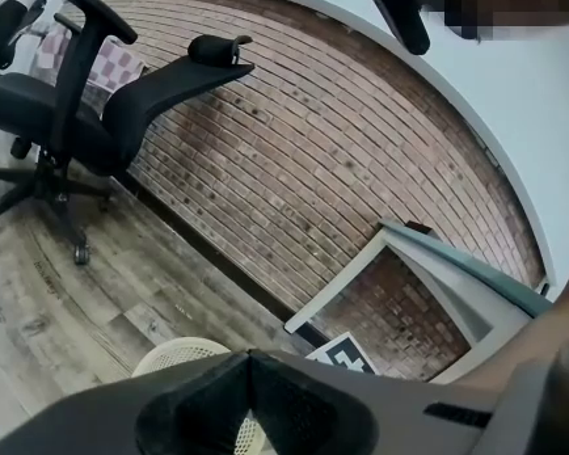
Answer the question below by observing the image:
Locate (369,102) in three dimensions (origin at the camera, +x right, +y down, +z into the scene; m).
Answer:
(0.405, -0.579, 0.858)

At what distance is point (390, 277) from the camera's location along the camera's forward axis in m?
0.966

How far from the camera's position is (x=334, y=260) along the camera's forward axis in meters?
0.985

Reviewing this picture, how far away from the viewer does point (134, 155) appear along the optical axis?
0.555 m

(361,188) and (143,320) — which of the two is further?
(361,188)

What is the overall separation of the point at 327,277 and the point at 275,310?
33.6 centimetres

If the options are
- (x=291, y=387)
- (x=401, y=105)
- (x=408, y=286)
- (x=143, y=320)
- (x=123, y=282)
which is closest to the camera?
(x=291, y=387)

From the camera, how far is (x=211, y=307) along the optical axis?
77.7 cm

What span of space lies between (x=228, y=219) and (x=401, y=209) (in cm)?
85.1

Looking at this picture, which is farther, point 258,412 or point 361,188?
point 361,188

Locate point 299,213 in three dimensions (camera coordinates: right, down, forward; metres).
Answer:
(0.073, -0.070, 0.968)

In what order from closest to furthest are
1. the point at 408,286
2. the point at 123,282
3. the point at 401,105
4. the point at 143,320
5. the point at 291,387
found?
the point at 291,387 < the point at 143,320 < the point at 123,282 < the point at 401,105 < the point at 408,286

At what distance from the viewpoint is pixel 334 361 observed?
16.7 cm

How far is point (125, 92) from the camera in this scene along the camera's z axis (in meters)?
0.594

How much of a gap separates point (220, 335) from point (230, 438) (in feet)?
2.409

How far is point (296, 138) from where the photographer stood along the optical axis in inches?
36.07

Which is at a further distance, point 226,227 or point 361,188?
point 226,227

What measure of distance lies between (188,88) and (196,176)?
504mm

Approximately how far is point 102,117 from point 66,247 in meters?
0.584

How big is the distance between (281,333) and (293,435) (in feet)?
3.317

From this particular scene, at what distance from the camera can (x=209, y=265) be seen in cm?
101.5

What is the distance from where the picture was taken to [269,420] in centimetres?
7.4

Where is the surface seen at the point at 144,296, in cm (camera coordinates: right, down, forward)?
(-50.1, 24.6, 57.7)
